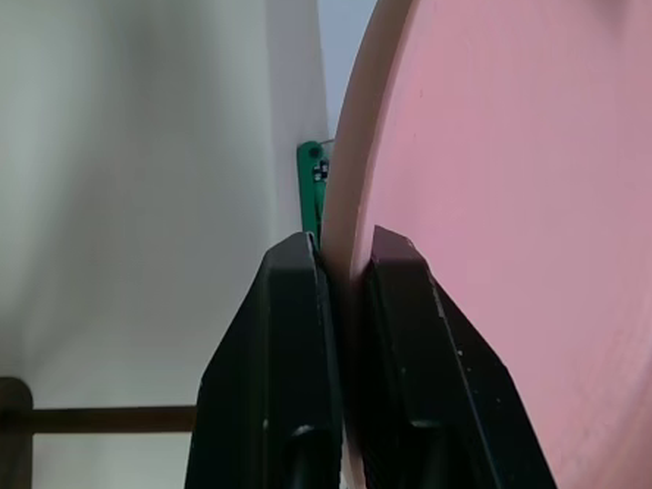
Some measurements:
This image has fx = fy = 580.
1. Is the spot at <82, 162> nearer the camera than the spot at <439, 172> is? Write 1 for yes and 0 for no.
0
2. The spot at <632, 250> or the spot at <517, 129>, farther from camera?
spot at <632, 250>
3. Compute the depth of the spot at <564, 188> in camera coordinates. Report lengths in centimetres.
16.8
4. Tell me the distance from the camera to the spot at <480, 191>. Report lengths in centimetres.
13.7
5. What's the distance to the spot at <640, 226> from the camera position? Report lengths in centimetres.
20.5
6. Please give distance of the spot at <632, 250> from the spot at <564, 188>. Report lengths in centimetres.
5.4
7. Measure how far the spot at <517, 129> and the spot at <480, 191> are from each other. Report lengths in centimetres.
2.1
